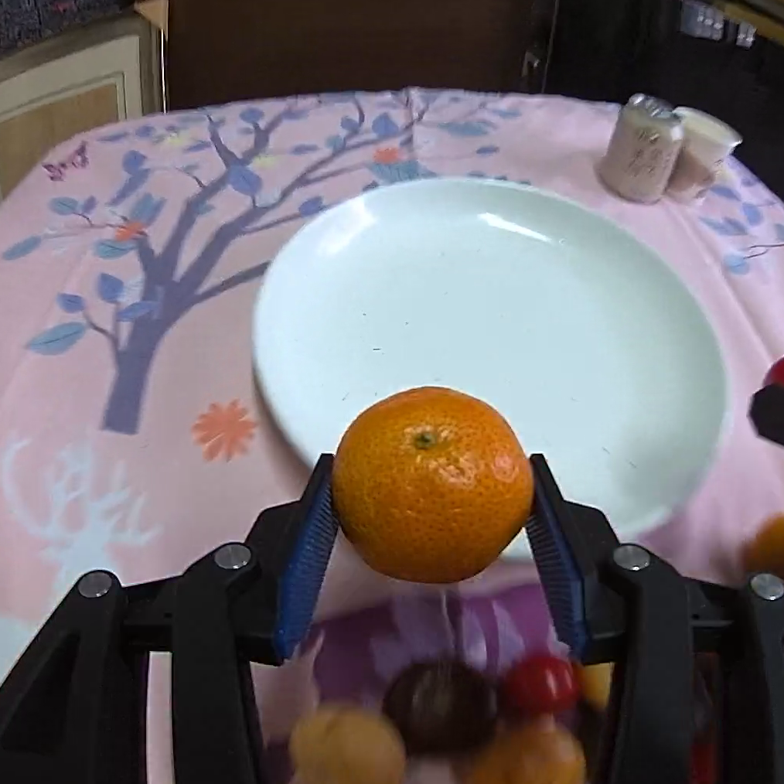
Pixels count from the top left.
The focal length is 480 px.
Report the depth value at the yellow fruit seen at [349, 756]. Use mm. 106 mm.
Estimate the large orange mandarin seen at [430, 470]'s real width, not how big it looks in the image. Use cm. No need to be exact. 4 cm.
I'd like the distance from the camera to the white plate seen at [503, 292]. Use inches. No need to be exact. 11 in.
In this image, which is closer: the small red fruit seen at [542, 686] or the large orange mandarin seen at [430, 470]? The large orange mandarin.
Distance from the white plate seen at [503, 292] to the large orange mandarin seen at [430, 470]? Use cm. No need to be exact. 21 cm.
